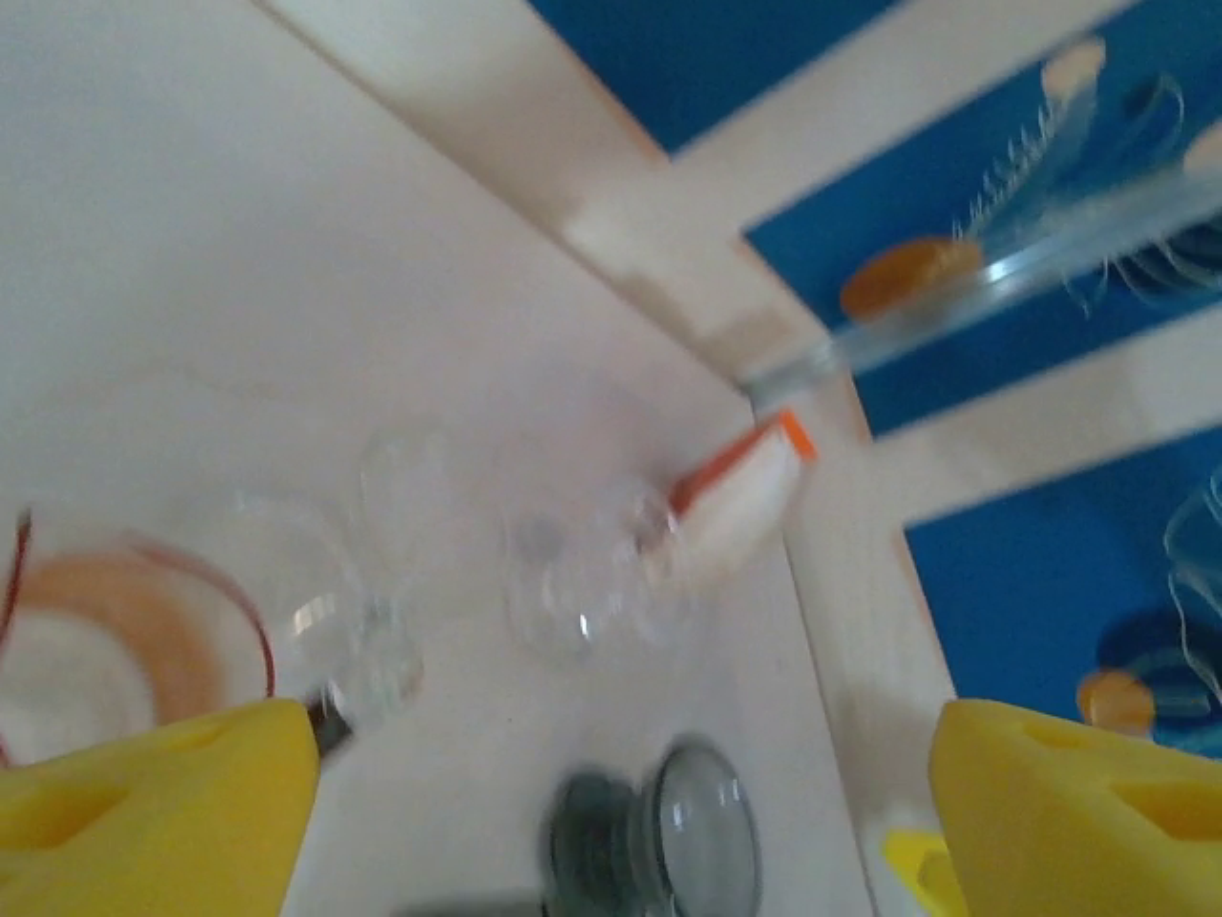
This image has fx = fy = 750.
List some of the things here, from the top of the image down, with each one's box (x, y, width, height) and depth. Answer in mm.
1. clear wine glass: [359, 415, 143, 208]; 434 mm
2. clear wine glass: [502, 480, 193, 181]; 562 mm
3. clear wine glass: [179, 491, 245, 237]; 354 mm
4. red wire: [0, 508, 32, 260]; 266 mm
5. red wire: [130, 535, 145, 162]; 301 mm
6. yellow plastic object: [884, 829, 84, 88]; 379 mm

